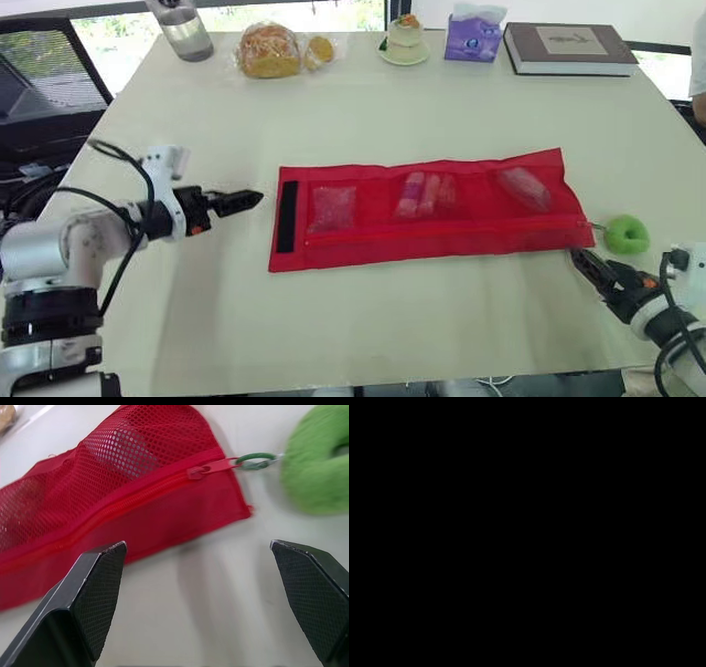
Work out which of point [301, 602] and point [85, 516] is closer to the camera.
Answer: point [301, 602]
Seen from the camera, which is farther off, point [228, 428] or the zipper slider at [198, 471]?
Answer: point [228, 428]
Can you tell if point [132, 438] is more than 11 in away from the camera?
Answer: no
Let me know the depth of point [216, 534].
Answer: approx. 5.0 in
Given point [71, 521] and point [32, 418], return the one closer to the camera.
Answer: point [71, 521]
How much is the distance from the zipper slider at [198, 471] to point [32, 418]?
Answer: approx. 17.4 in
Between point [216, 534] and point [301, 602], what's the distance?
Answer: approx. 2.4 in
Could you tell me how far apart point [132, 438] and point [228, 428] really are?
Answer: approx. 2.8 in
